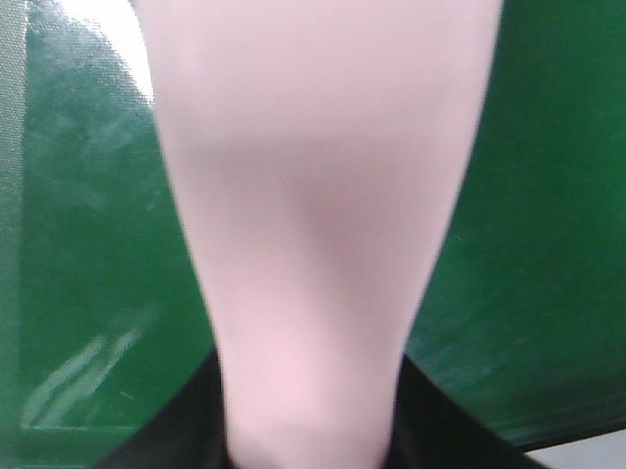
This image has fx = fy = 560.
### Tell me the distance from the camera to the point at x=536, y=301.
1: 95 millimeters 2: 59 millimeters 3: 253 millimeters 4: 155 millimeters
3

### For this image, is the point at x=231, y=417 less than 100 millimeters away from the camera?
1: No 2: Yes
2

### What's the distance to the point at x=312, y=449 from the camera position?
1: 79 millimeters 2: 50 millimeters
1

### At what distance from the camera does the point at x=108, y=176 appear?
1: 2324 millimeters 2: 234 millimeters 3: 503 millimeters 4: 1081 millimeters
2

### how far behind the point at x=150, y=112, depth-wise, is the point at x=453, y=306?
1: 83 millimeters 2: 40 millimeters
2

